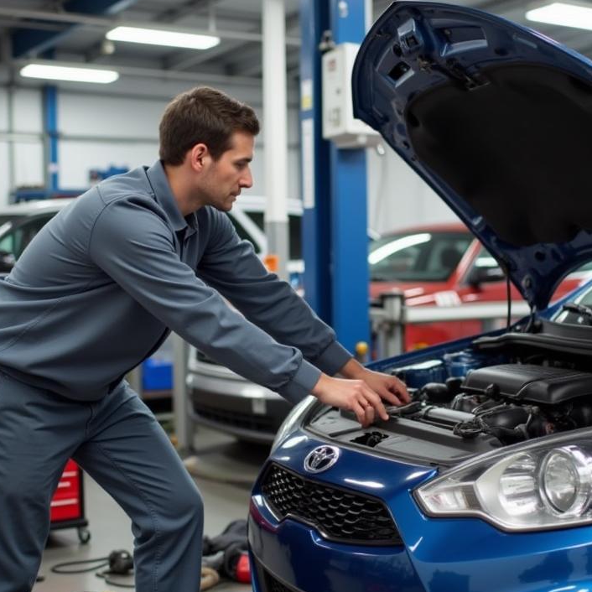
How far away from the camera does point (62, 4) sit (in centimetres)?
1355

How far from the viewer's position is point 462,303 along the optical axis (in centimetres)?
672

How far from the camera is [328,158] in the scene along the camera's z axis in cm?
638

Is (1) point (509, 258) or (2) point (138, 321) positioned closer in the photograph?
(2) point (138, 321)

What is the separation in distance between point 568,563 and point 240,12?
13.3m

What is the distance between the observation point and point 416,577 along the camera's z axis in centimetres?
203

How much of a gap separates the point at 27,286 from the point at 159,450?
0.54m

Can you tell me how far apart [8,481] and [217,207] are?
857 millimetres

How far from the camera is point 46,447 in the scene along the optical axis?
247cm

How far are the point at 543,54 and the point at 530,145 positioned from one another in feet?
1.78

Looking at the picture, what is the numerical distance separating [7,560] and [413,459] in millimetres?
988

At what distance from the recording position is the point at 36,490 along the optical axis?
2.45 m

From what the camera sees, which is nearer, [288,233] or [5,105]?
[288,233]

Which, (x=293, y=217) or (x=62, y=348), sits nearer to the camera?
(x=62, y=348)

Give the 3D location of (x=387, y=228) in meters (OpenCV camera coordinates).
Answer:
(1.68, -1.23, 19.00)

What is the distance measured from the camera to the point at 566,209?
310 cm

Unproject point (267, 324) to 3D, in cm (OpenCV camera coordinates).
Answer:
(-8, 8, 300)

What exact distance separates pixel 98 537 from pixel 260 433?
132cm

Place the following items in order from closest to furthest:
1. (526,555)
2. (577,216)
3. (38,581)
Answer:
(526,555) → (577,216) → (38,581)

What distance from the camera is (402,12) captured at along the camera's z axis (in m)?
2.70

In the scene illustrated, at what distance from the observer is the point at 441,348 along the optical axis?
3336 mm

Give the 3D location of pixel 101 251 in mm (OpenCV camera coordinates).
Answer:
(-451, -103, 2410)

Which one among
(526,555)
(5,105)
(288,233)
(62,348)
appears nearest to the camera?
(526,555)
